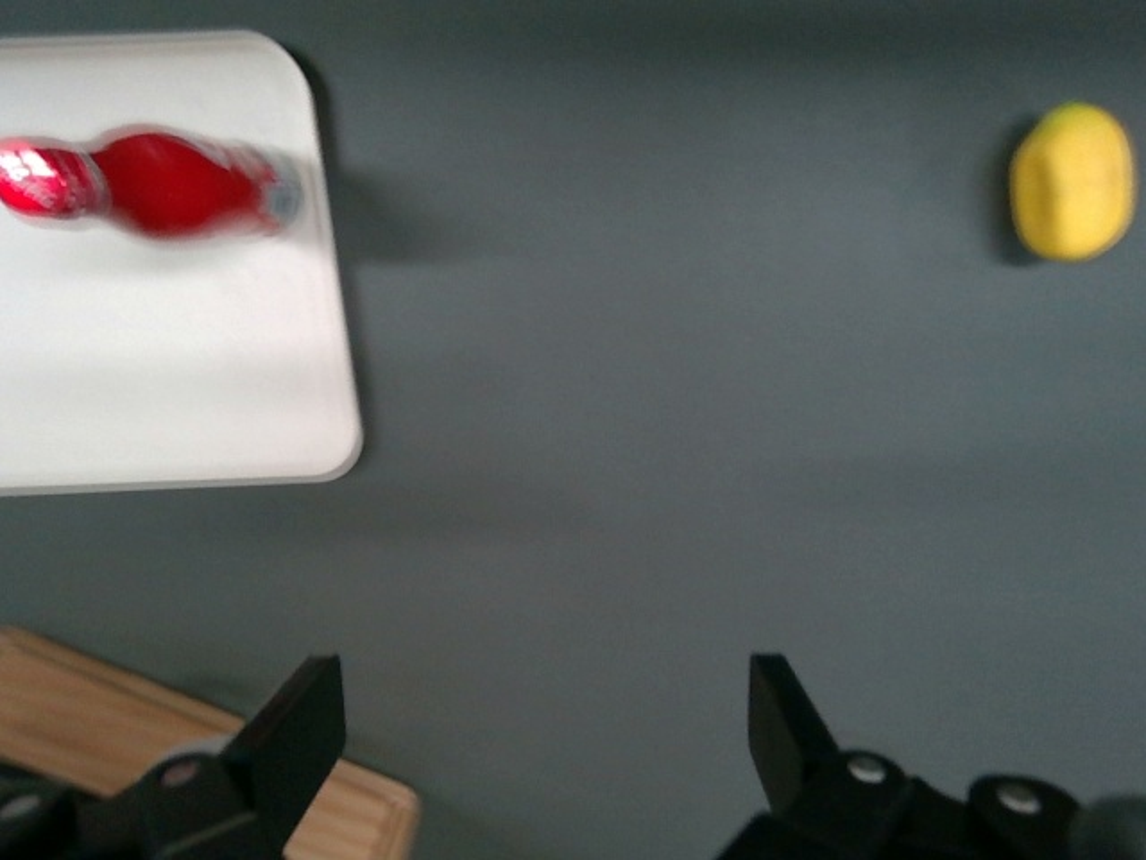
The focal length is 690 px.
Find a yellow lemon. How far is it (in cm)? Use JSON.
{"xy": [1071, 178], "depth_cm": 37.4}
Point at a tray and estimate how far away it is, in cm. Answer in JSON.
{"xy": [160, 359], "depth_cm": 43.8}
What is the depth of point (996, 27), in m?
0.393
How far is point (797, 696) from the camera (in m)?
0.117
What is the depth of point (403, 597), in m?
0.496
